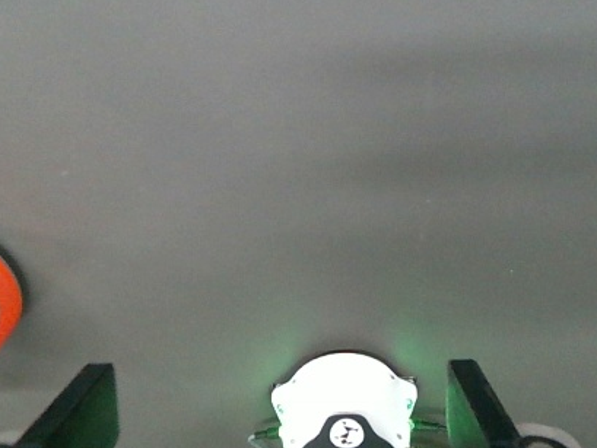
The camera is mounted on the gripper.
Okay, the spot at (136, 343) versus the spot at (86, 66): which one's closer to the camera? The spot at (86, 66) is closer to the camera.
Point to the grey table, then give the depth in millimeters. (316, 92), 544 millimeters
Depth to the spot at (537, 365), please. 725 millimeters or so.
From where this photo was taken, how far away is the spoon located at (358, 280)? This image doesn't seem to have a spoon in it.
